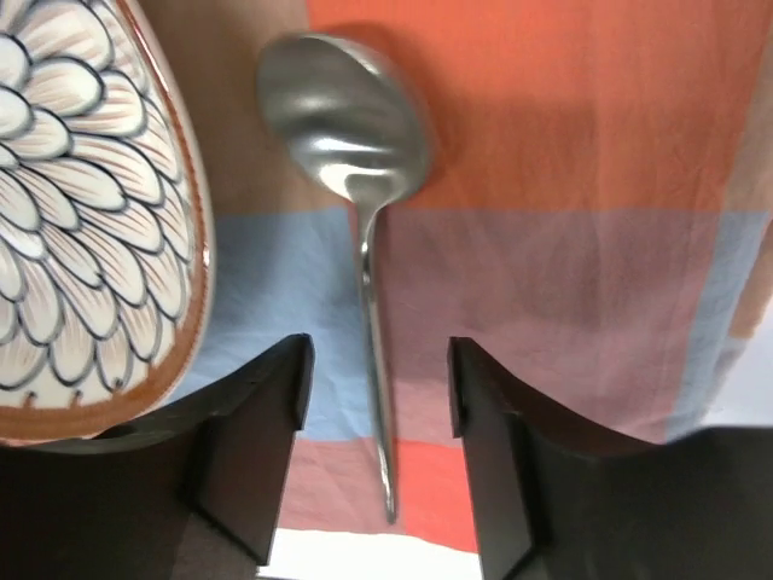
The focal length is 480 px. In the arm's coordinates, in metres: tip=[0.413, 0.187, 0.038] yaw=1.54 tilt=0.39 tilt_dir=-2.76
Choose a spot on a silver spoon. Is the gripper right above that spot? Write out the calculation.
Silver spoon: at (333, 99)
Where the gripper would land: (387, 322)
Offset right in the picture ≈ -0.011 m
Offset up in the picture ≈ 0.073 m
Picture right, in the arm's axes = (cos(yaw), sin(yaw)) = (cos(1.54), sin(1.54)) = (0.031, 1.000)
Picture up, in the arm's axes = (-sin(yaw), cos(yaw)) = (-1.000, 0.031)
Move = offset right × picture right + offset up × picture up = -0.011 × (0.031, 1.000) + 0.073 × (-1.000, 0.031) = (-0.073, -0.009) m
New position = tip + move = (0.413, 0.187) + (-0.073, -0.009) = (0.340, 0.178) m
Distance to move = √((-0.073)² + (-0.009)²) = 0.074 m
Lined up (within 0.02 m)? 0.074 ≥ 0.02, so no
